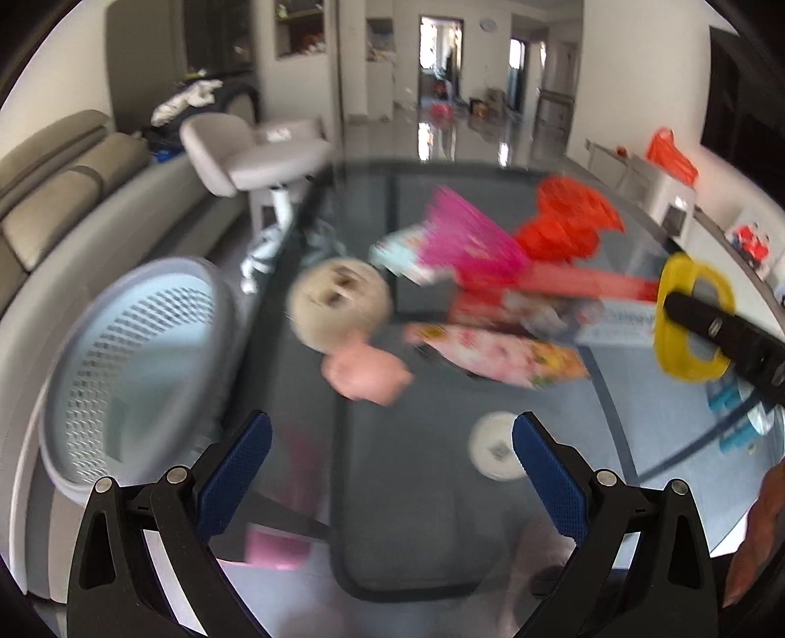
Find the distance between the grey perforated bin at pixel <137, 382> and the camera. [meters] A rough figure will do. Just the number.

0.29

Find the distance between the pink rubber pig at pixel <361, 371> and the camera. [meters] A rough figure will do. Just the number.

0.17

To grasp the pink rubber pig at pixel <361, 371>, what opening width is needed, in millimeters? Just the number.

46

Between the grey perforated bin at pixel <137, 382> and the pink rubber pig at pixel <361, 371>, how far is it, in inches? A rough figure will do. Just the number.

13

